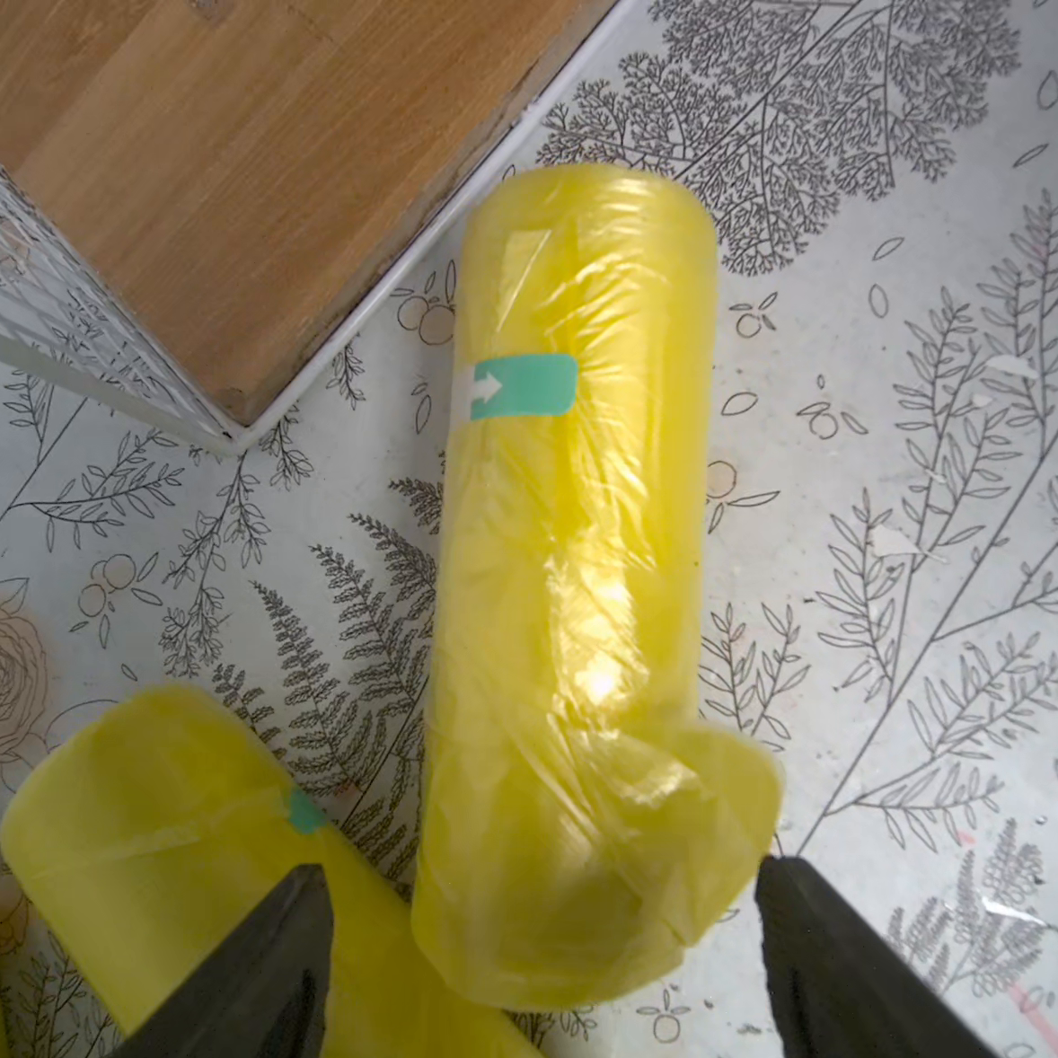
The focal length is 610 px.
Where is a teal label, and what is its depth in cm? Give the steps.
Pixel: (519, 383)
Endpoints: (472, 388), (576, 383)
Size in pixels = sqrt((576 - 472)**2 + (388 - 383)**2) = 104 px
Actual size ~ 2.0 cm
Depth = focal length * actual size / size in pixels = 610 * 2.0 / 104 = 11.7 cm
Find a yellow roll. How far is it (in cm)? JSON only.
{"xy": [160, 821], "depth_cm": 11.1}
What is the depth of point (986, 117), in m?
0.141
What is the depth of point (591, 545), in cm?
10.6
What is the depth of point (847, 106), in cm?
14.6
